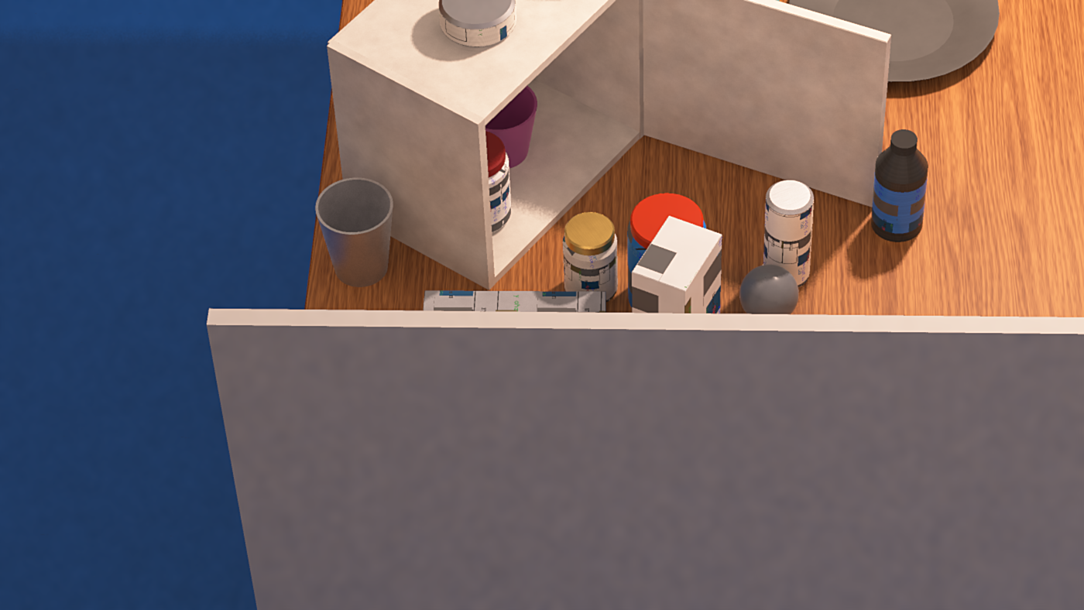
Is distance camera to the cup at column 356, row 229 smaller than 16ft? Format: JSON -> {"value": true}
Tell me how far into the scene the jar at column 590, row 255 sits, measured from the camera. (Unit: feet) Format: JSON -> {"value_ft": 10.8}
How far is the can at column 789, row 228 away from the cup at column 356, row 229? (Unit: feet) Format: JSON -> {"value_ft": 1.7}
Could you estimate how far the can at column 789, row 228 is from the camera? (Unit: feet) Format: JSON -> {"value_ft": 10.8}
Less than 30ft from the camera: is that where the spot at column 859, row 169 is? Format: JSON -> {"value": true}
